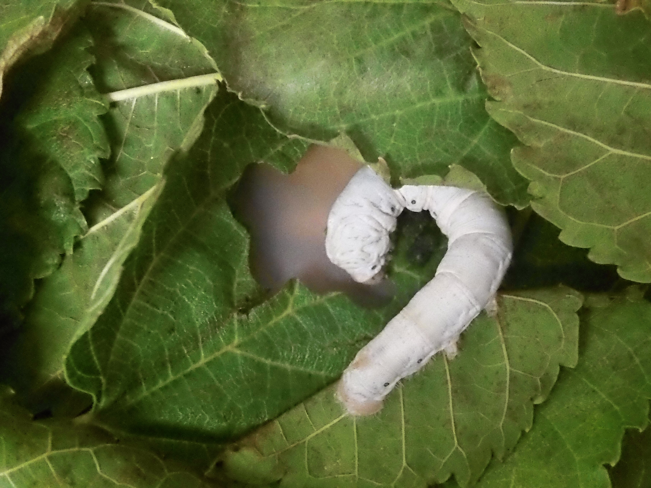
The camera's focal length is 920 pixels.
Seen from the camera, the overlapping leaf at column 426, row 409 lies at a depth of 14.7 centimetres.
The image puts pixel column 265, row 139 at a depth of 15.5 centimetres.
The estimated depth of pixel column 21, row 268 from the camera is 14.7 centimetres.
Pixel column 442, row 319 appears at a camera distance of 14.4 centimetres.
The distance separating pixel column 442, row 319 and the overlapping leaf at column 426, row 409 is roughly 1.5 centimetres.
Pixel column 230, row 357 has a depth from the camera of 15.0 centimetres.
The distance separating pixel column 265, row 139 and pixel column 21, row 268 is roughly 4.4 centimetres.
